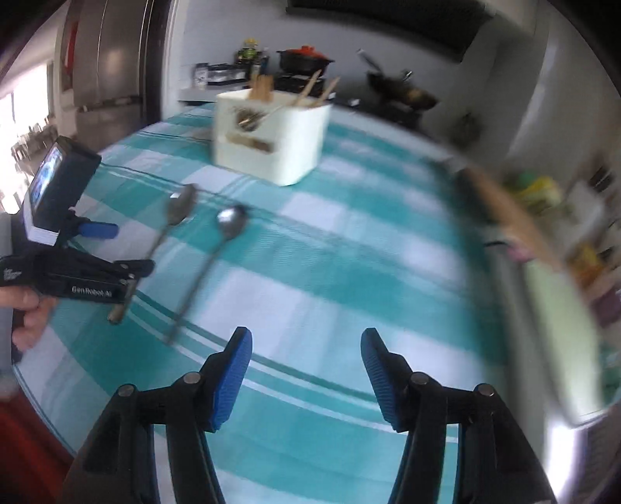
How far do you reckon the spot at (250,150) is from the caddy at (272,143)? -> Approx. 4.3cm.
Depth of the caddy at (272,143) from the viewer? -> Approx. 30.0cm.
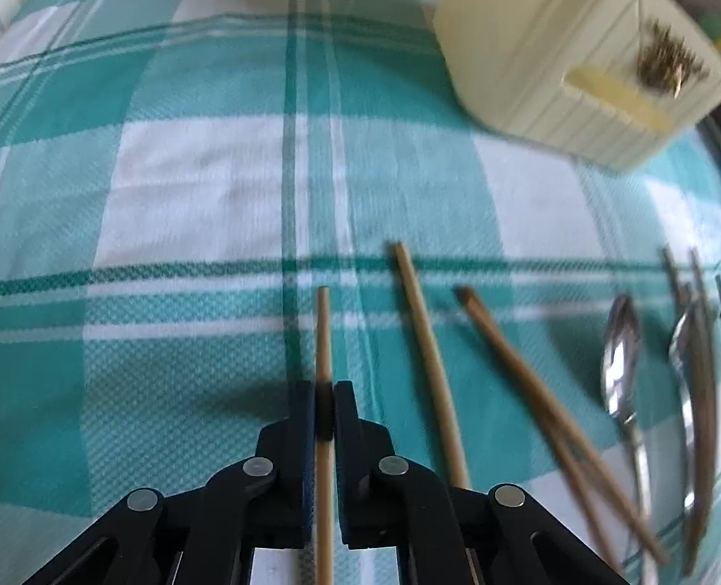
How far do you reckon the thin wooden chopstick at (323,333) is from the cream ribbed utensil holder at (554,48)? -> Approx. 16.2cm.
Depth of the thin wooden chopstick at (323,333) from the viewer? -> Approx. 13.3cm.
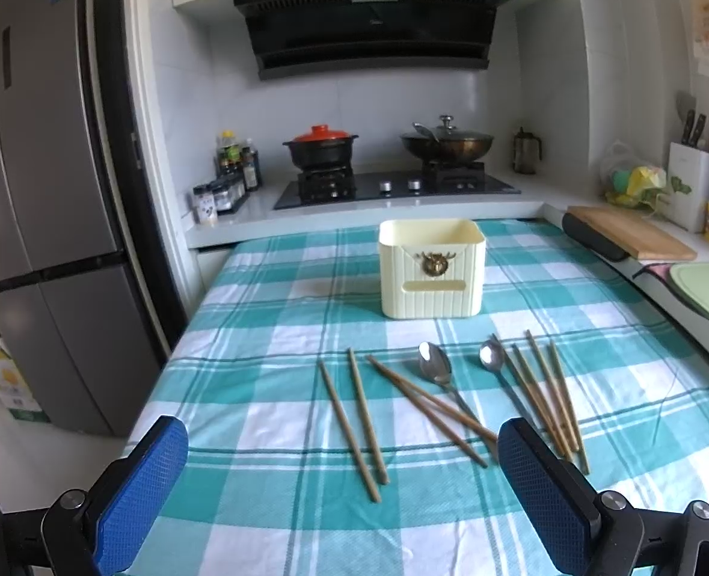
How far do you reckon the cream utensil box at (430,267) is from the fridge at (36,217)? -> Approx. 116.0cm.
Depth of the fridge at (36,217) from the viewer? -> Approx. 83.5cm.
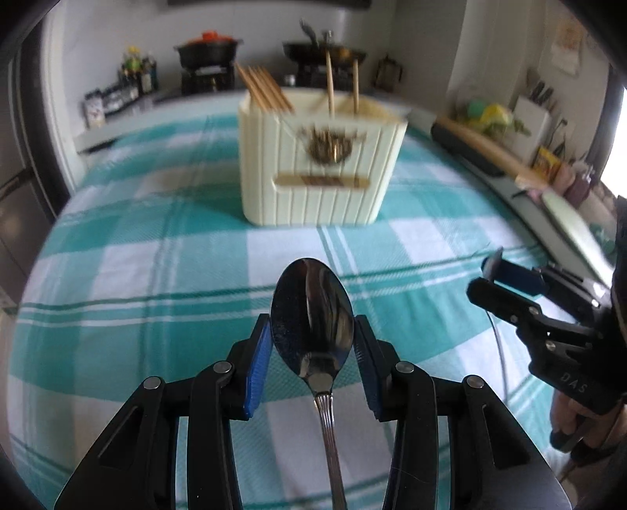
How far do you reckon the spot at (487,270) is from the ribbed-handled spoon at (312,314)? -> Approx. 11.8cm.
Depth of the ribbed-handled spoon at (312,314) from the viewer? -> Approx. 10.7cm.
